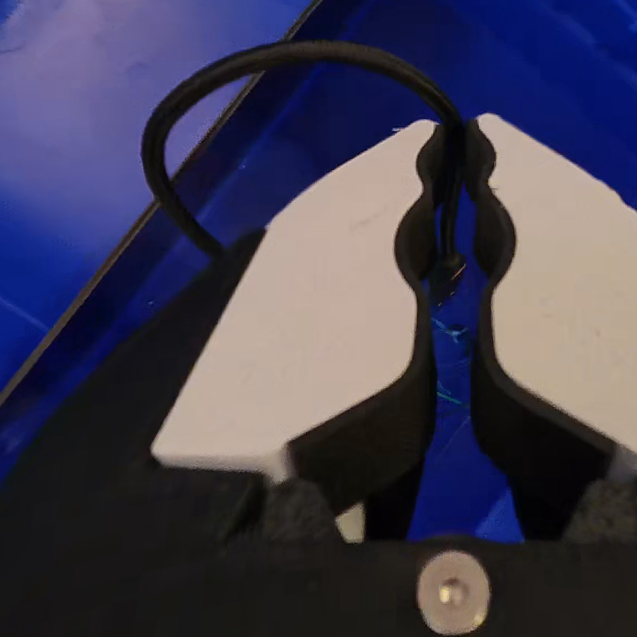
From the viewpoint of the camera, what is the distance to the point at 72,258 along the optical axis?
0.240 metres

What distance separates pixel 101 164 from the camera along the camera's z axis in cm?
22.9

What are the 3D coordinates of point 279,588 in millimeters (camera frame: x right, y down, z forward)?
(-2, 21, 58)

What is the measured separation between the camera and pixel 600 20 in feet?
0.465

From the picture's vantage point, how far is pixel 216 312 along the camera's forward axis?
8.6cm

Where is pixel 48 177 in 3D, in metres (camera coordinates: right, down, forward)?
(-0.092, -0.052, 0.232)

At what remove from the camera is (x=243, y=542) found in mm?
66

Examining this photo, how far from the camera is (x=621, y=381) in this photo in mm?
68

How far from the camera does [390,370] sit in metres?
0.075

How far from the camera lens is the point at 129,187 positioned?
230mm

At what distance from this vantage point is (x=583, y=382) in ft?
0.226

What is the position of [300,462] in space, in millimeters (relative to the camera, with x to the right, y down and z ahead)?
(-1, 14, 71)

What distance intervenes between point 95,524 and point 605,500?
4.9cm
